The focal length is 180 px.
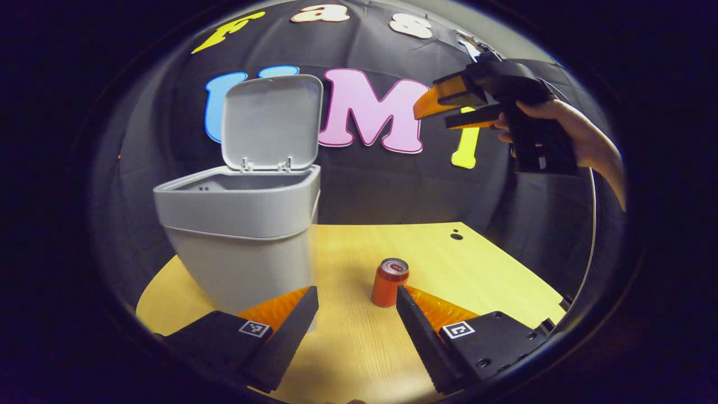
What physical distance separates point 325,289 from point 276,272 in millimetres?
253

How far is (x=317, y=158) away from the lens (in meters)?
0.53

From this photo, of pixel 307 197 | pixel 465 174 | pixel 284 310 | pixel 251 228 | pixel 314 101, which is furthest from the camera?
pixel 465 174

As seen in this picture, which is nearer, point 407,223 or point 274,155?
point 274,155

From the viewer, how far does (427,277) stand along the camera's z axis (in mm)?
425

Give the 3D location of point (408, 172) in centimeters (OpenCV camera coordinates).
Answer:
(17.4, -13.6, 60.9)

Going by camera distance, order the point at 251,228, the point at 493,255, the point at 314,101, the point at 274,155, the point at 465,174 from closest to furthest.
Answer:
the point at 251,228, the point at 314,101, the point at 274,155, the point at 493,255, the point at 465,174

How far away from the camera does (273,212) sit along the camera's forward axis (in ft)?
0.41

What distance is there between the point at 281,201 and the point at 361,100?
1.617 ft

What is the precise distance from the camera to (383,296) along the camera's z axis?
1.011 ft

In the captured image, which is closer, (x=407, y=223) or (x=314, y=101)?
(x=314, y=101)

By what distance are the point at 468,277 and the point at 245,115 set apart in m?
0.69

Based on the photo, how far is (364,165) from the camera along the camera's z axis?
0.57 meters

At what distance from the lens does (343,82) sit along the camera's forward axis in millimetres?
419

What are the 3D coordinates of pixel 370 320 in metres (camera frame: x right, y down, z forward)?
(0.023, 0.257, 0.288)

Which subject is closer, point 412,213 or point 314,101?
point 314,101

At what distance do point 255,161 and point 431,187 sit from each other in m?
0.60

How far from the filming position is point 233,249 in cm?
13.2

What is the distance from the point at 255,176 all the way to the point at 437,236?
65.0cm

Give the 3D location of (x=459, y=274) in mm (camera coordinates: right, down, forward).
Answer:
(296, 229, 432)

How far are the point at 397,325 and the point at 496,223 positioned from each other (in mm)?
873

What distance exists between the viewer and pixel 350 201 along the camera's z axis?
0.63 meters

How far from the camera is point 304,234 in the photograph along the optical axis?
0.528 feet
